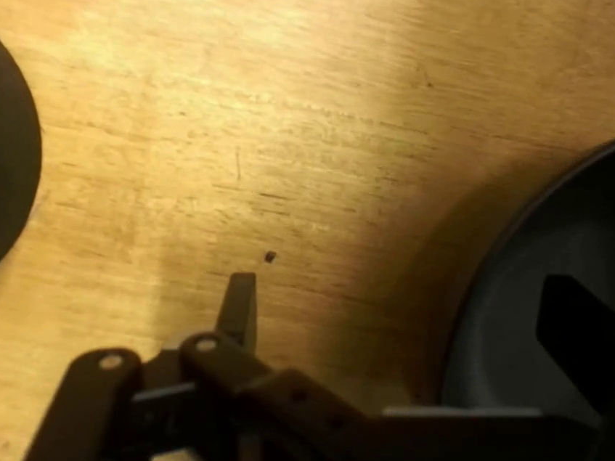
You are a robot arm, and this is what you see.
Could you estimate how far pixel 43,358 is from the camera (meters)? Just the number.

0.209

I want the one farther from the camera, pixel 91,409 or pixel 237,246.

pixel 237,246

what's the real distance pixel 237,246 to pixel 89,162
(in meters) Just the number.

0.066

Tell me how far into the scene pixel 147,94 sits, measured from the camera. (in meters) Just the number.

0.206

From the viewpoint of this shot, is pixel 128,192 under 0.5 metres away? Return a boolean.

true

